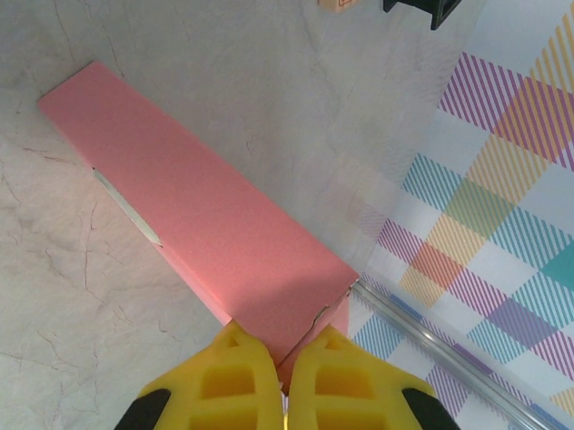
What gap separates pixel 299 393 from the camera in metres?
0.062

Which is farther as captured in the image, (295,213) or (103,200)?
(295,213)

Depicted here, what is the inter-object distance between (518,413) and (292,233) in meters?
0.934

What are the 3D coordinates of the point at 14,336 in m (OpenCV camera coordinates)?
(-0.143, 0.063, 0.183)

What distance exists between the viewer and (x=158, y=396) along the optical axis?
2.38 inches

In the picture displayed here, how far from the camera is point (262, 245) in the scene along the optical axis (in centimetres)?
9.1

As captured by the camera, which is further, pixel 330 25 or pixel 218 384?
pixel 330 25

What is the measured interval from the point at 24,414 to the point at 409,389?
0.269m

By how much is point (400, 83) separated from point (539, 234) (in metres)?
0.365

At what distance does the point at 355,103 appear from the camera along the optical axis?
1.055 ft

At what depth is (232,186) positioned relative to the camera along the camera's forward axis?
100mm

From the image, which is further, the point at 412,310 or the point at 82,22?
the point at 412,310

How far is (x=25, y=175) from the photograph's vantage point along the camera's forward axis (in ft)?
0.460

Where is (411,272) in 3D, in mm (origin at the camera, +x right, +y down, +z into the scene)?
(276, 128, 791)

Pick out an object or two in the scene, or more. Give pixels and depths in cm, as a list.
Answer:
- pink box (196, 214): 9.6 cm

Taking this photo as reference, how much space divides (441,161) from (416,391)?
59.3 cm

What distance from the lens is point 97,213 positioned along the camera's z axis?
17.8cm

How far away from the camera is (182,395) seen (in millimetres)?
61
